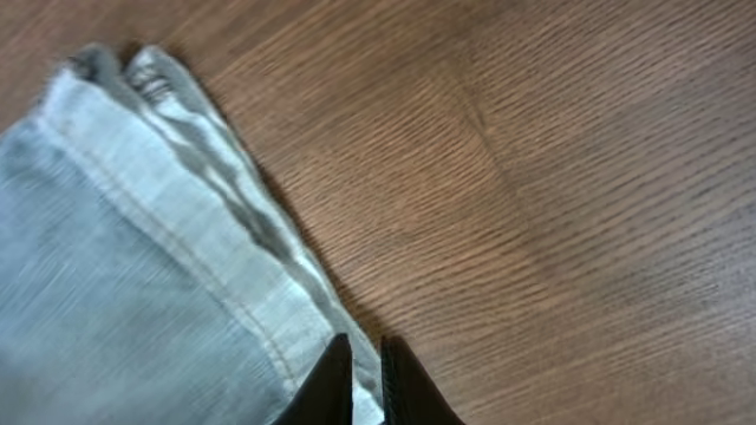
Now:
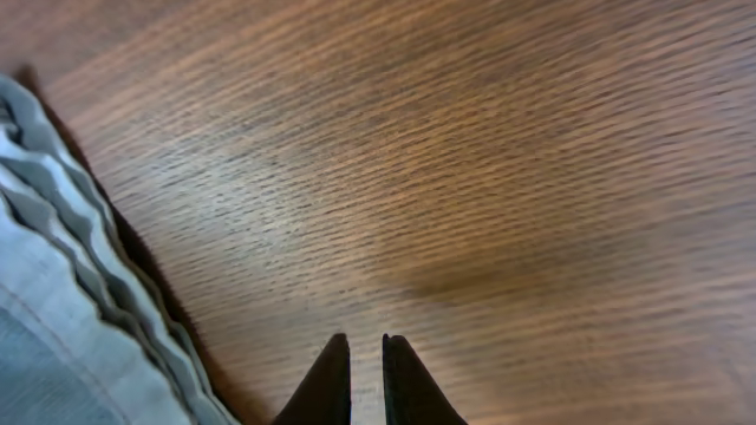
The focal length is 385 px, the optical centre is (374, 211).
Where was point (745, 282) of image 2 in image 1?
[373, 299]
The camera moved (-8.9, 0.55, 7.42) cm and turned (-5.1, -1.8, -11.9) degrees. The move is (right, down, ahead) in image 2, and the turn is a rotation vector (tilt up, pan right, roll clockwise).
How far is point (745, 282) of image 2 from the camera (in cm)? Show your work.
In image 1: (373, 299)
Lens distortion: small
Without the rotation = (373, 299) rotated by (5.1, 1.8, 11.9) degrees = (371, 263)
Parallax in x = 371 − 745 = -374 px
Pixels from centre = 371 − 374 = -3 px
Depth = (focal length × move right − pixels from centre × move ahead) ÷ parallax = (385 × (-8.9) − (-3) × 7.42) ÷ (-374) = (-3426.5 − (-22.26)) ÷ (-374) = -3404.24 ÷ (-374) = 9.1 cm
